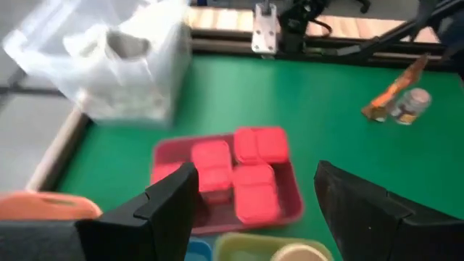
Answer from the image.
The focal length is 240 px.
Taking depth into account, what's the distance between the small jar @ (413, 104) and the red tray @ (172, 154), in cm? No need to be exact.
40 cm
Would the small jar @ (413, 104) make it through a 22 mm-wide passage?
No
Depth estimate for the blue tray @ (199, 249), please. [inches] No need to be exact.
11 in
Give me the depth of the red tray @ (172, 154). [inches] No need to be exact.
13 in
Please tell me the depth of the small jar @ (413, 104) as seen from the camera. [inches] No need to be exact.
15 in
